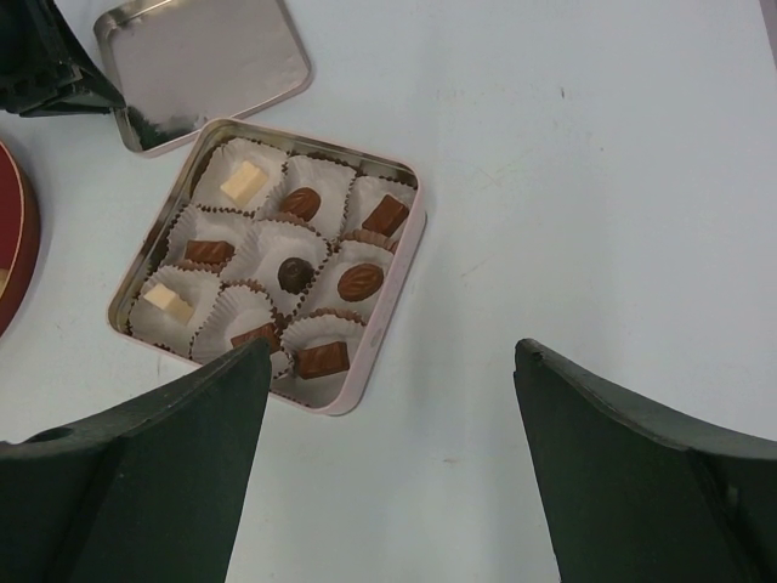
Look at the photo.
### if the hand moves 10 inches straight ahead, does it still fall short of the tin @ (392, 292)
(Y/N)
N

